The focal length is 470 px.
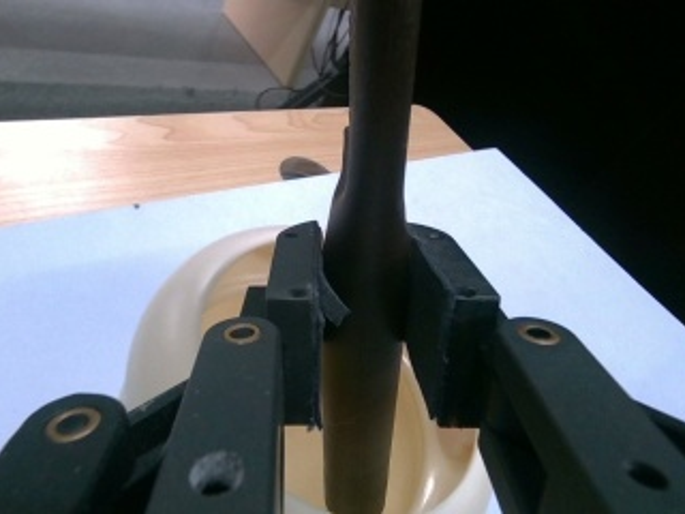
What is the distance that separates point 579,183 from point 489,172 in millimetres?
757

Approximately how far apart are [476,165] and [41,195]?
37.6 cm

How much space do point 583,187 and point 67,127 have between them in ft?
3.59

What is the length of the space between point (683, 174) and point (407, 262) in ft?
3.61

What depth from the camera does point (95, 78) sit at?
140.1cm

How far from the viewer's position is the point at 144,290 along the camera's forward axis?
219 mm

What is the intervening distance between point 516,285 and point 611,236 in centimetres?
86.2

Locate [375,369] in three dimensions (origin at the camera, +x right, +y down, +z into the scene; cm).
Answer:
(0.7, 2.4, 10.1)

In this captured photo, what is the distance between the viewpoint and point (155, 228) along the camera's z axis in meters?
0.25

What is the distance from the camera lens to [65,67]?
1.37m

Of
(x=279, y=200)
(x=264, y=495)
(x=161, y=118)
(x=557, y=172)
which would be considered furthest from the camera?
(x=557, y=172)

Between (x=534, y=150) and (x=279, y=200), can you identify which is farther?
(x=534, y=150)

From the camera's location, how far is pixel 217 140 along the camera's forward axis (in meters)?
0.35

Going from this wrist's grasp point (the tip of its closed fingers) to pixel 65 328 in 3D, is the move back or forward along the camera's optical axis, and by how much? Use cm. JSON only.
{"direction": "forward", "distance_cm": 7.8}

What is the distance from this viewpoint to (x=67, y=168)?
0.27 metres

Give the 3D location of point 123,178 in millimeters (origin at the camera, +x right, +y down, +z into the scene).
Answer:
(-140, -50, 287)

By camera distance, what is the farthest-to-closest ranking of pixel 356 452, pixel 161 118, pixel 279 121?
pixel 279 121, pixel 161 118, pixel 356 452

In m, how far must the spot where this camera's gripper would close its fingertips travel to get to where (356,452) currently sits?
0.04

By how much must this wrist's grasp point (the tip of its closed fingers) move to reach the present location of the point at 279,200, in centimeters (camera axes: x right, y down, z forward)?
(-4.5, -4.0, 19.4)

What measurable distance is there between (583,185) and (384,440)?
3.756 ft

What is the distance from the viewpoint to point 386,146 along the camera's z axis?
85mm

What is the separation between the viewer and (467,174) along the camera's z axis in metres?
0.45

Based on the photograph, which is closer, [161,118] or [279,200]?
[279,200]

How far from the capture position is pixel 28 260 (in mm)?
202

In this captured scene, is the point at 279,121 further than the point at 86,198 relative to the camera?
Yes

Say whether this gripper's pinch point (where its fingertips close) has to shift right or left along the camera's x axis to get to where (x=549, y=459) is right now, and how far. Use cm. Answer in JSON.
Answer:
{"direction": "right", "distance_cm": 2.2}

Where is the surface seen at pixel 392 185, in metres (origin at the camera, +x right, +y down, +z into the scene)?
(0.009, -0.014, 0.089)
